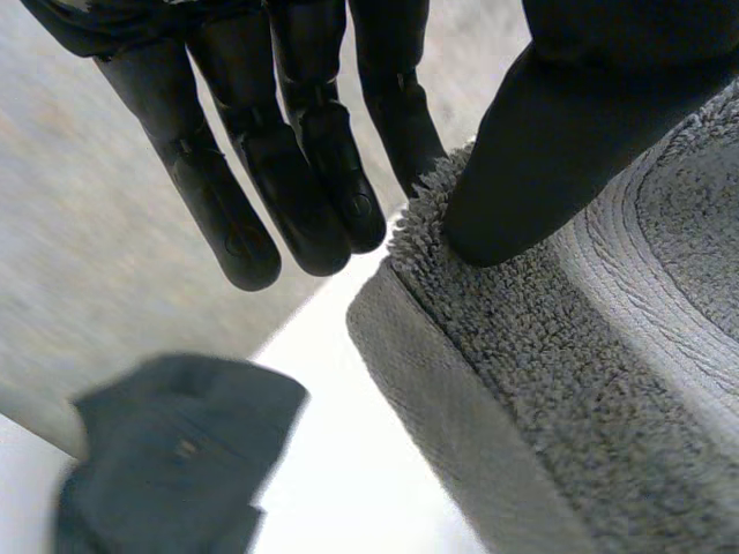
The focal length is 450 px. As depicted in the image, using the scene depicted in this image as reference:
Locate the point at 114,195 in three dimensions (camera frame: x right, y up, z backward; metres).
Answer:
(-0.339, 0.113, -0.597)

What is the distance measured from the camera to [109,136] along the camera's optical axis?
1.912 ft

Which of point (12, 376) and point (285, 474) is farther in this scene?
point (12, 376)

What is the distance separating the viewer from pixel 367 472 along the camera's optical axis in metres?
0.371

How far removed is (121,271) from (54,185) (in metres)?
0.133

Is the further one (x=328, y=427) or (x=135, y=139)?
(x=135, y=139)

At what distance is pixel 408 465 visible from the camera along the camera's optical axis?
0.350m

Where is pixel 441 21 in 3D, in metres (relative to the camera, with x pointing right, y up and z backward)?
(0.118, 0.431, -0.746)

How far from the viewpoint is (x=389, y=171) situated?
759mm

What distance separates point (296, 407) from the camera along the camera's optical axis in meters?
0.487

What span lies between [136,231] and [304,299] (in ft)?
0.859

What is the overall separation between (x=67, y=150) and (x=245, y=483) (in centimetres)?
46.4

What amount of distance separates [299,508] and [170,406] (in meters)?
0.195

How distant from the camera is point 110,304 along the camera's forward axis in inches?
24.35

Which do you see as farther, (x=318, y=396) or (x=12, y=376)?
(x=12, y=376)

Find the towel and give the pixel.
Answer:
[577, 382]

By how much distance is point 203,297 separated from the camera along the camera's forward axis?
26.33 inches

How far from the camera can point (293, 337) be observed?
66.5cm
